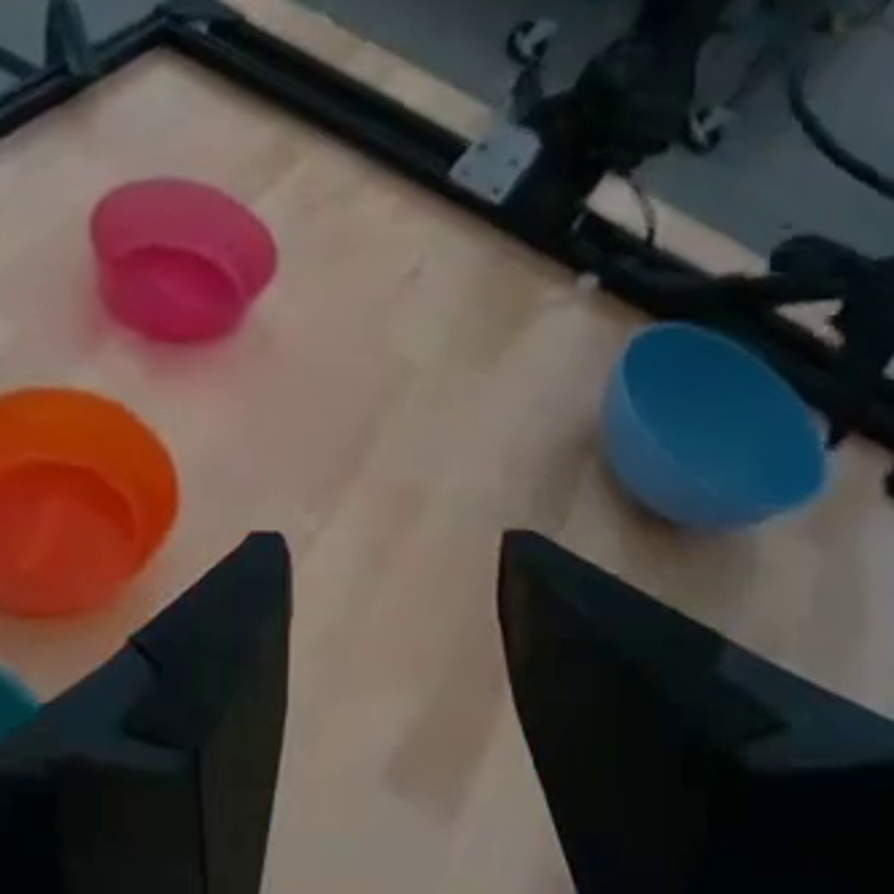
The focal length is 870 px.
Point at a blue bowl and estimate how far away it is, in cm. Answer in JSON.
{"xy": [709, 426], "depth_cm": 61.3}
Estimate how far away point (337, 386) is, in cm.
57.5
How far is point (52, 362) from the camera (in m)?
0.516
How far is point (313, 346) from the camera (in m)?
0.591
